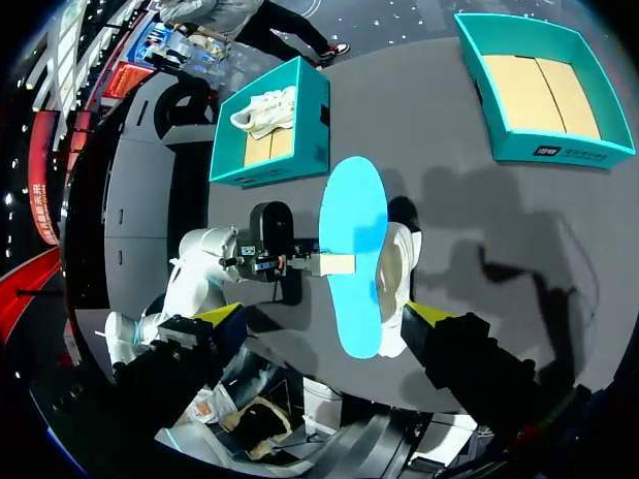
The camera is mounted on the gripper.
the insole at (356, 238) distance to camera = 255 millimetres.
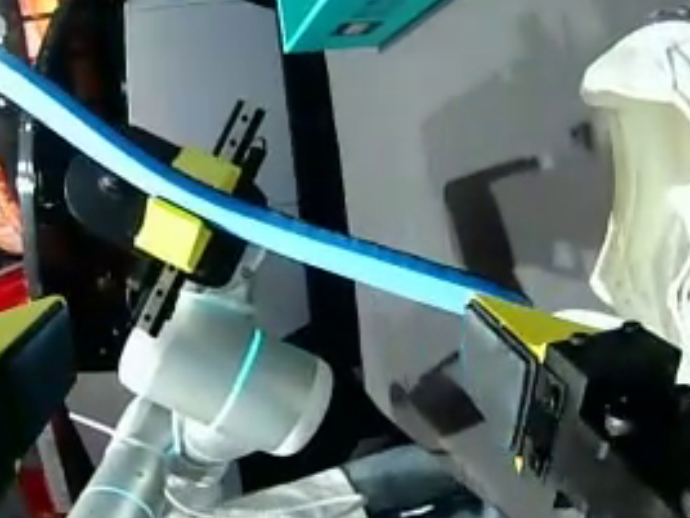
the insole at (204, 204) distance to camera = 178 millimetres.
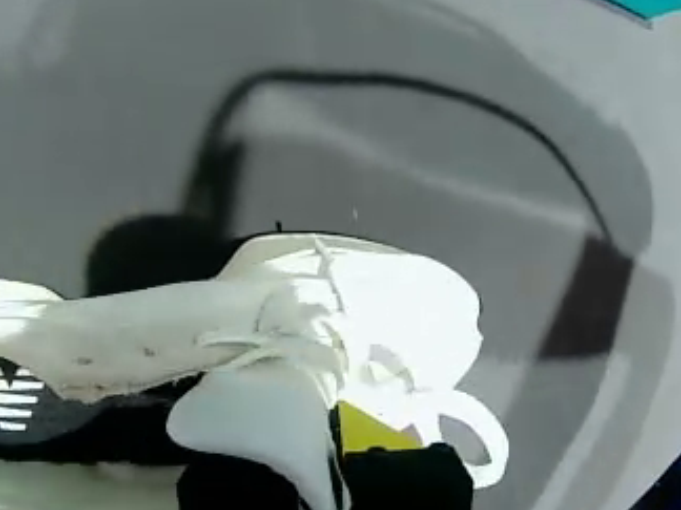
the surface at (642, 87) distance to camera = 378 millimetres.
